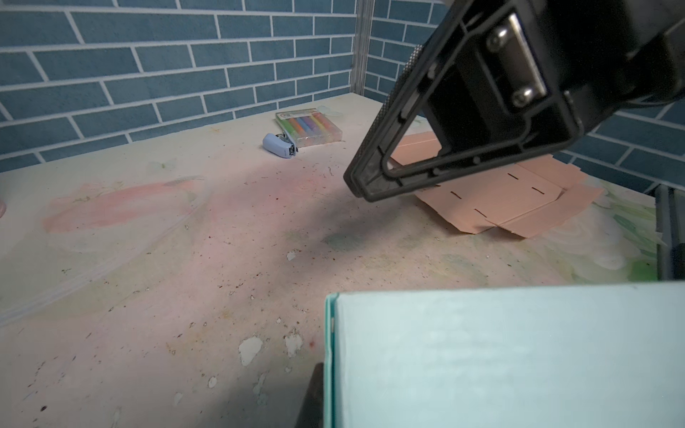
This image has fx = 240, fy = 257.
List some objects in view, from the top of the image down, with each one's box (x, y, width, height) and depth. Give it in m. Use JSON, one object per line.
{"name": "colorful marker set", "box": [276, 109, 66, 39], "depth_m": 0.501}
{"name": "blue stapler", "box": [263, 133, 35, 25], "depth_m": 0.426}

